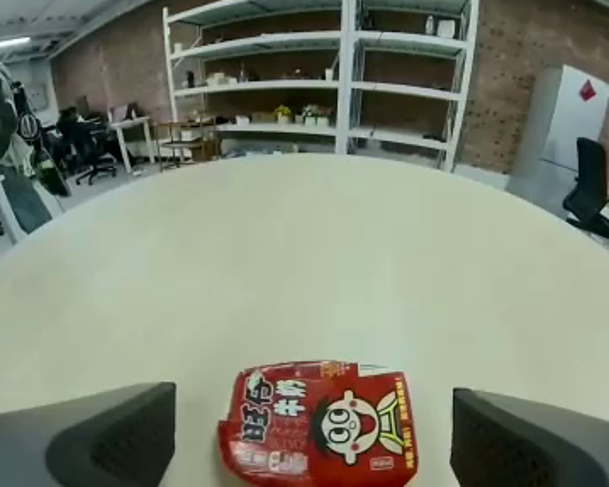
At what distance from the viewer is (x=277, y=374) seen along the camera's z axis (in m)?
0.140

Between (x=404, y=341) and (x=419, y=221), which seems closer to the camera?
(x=404, y=341)

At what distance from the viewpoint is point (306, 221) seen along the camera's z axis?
347mm

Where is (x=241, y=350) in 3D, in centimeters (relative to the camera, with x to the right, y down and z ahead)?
(-4.6, 7.7, 17.4)

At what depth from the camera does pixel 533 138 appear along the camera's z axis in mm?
1858

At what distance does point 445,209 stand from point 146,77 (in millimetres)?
4839

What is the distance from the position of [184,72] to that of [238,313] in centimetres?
404.1

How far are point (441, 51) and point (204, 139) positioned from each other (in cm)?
269.2

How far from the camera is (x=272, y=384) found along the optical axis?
0.441 ft

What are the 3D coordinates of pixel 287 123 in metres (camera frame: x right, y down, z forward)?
(-0.185, -1.303, 2.677)

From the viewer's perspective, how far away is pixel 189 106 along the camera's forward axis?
3317 millimetres

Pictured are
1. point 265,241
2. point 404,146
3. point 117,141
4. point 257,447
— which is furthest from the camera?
point 117,141

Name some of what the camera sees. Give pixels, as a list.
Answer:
- white cabinet (557, 123)
- black office chair (596, 190)

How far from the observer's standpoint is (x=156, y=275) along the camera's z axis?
0.247 metres

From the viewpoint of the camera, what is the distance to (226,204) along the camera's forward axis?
0.398 meters

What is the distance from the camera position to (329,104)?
2.728m

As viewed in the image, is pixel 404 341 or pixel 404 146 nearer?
pixel 404 341

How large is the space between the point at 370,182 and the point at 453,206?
16.0cm
